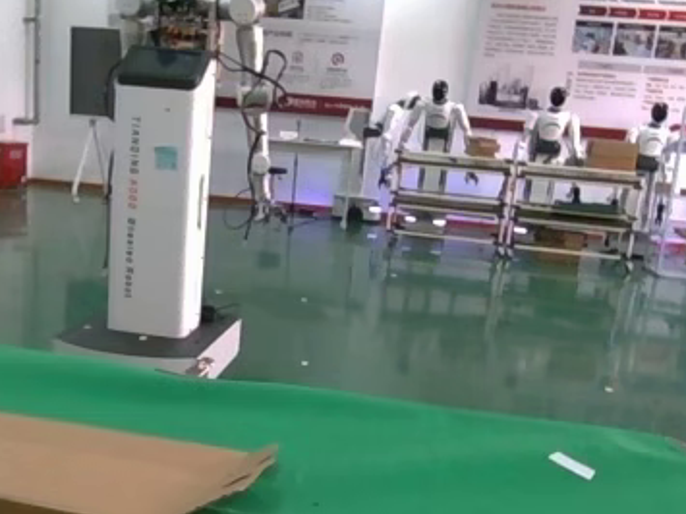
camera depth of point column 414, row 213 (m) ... 6.3
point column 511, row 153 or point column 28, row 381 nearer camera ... point column 28, row 381
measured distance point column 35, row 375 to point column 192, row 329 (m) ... 2.0
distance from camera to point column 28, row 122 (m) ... 7.0
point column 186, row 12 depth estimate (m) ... 2.6
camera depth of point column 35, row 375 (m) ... 0.8
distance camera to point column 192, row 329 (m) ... 2.7
